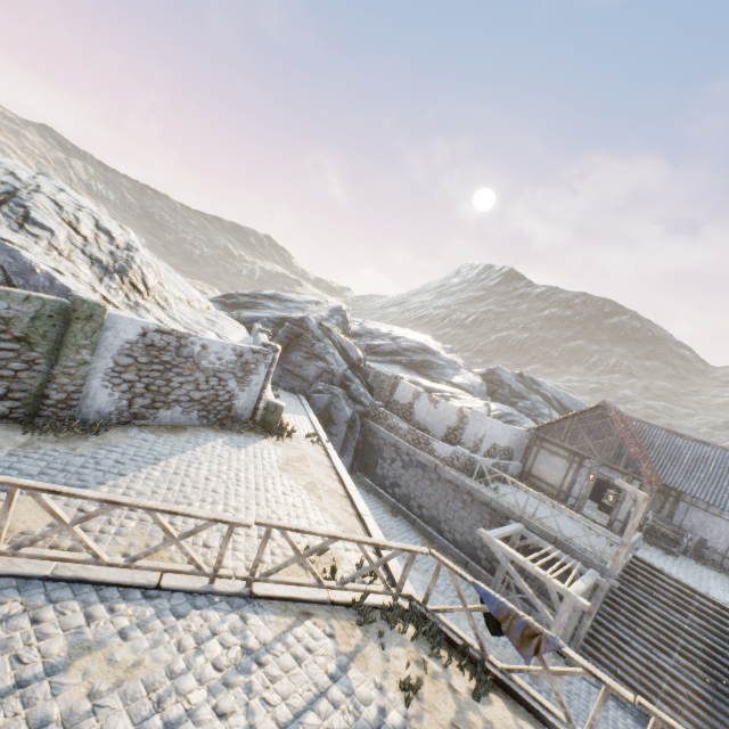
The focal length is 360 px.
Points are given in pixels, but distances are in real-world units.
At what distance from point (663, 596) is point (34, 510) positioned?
2043cm

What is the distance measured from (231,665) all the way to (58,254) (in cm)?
1499

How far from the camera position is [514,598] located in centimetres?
1462

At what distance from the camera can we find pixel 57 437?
8.45 meters

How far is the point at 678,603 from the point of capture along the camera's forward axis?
1414 centimetres

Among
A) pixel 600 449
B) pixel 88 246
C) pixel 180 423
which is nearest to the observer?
pixel 180 423

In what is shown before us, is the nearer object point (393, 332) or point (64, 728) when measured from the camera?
point (64, 728)

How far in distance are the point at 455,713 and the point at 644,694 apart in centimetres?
1173

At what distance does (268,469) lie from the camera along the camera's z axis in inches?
427

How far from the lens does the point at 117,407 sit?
10.0 meters

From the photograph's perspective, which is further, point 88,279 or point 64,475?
point 88,279

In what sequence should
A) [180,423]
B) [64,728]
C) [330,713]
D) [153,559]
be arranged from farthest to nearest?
[180,423] > [153,559] > [330,713] > [64,728]

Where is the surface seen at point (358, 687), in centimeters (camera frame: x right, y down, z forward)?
(-9, 460, 520)

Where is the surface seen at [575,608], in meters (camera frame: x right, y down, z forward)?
(7.53, 8.70, 12.98)

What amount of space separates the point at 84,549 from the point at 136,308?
1150 cm

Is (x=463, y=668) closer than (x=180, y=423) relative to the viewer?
Yes

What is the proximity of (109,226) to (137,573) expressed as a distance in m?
18.5

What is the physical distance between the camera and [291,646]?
544cm

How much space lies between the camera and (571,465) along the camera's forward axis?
65.5 feet

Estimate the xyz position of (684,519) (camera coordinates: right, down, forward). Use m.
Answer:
(17.86, 8.69, 20.38)

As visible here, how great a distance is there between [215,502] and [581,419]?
19100 millimetres

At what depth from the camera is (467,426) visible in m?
19.3

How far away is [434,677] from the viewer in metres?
5.84
